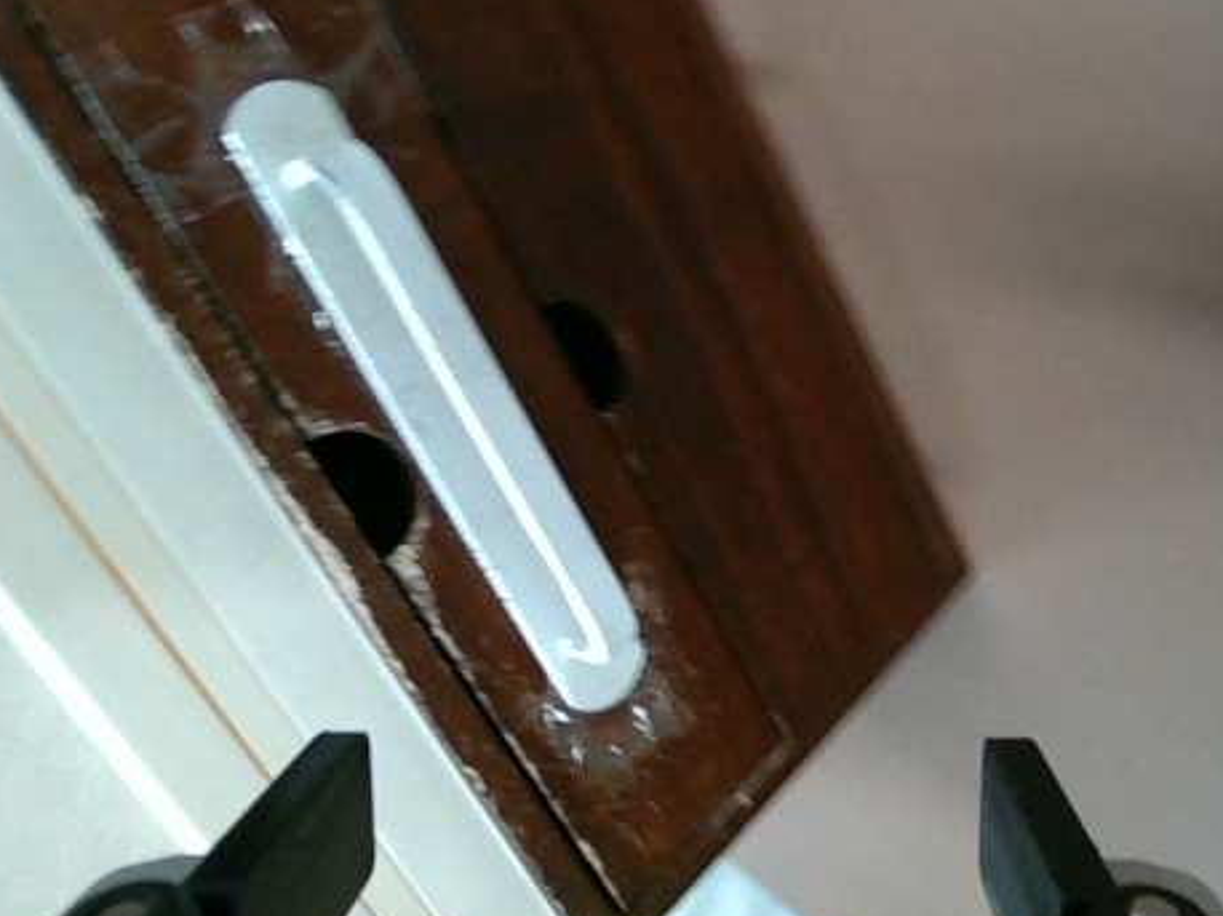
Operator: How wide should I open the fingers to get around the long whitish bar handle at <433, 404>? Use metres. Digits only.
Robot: 0.034
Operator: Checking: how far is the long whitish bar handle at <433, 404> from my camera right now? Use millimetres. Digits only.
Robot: 302
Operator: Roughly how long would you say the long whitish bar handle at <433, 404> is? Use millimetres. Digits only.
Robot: 216
